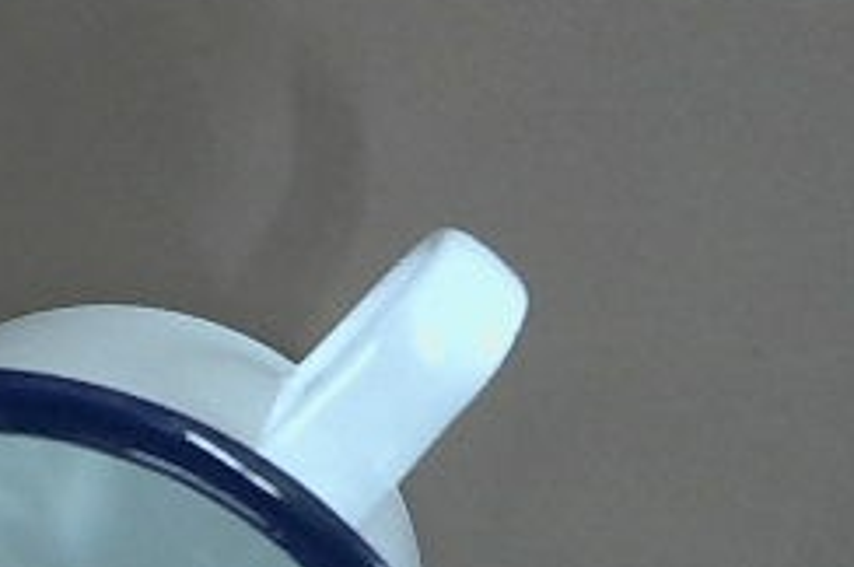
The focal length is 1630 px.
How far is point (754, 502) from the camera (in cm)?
26.1
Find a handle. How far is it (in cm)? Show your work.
Pixel: (425, 341)
Opposite edges: (340, 318), (452, 418)
Size in the image = sqrt((452 - 340)**2 + (418 - 318)**2) = 150 px
Physical size ~ 1.8 cm
Depth = focal length * physical size / size in the image = 1630 * 1.8 / 150 = 19.6 cm
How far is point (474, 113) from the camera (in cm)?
25.5
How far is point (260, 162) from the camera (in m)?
0.256
